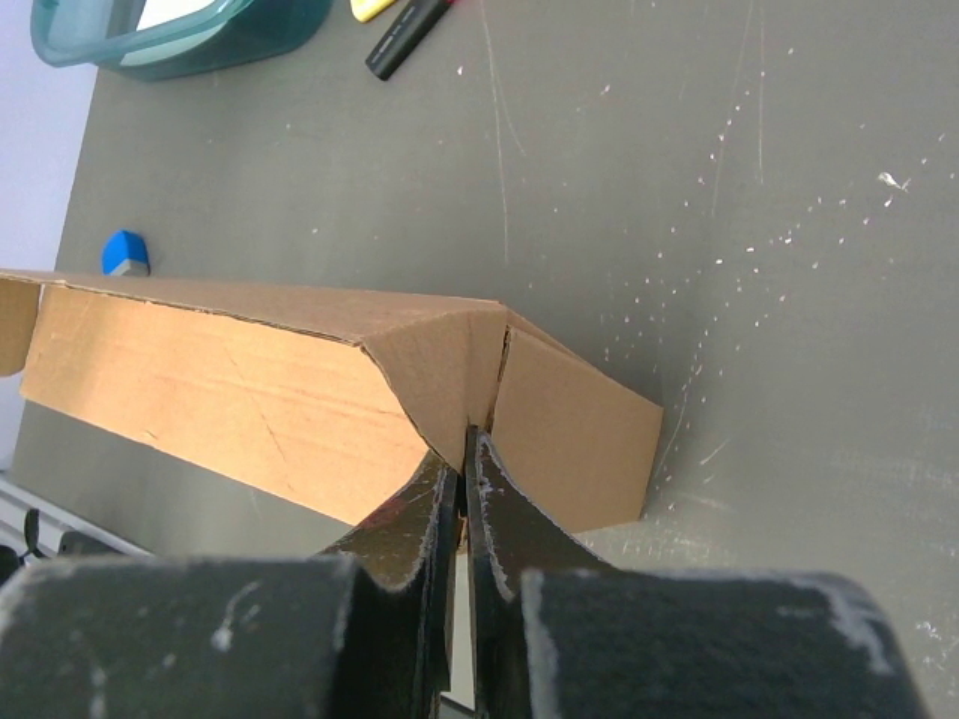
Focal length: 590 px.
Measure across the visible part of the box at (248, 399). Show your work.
True span ~ 30.9 cm
Edges: (21, 384), (658, 427)
Apparent span = sqrt((658 - 21)**2 + (427 - 384)**2) = 638 px
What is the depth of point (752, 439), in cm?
28.4
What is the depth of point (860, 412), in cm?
26.4
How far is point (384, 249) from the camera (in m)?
0.417
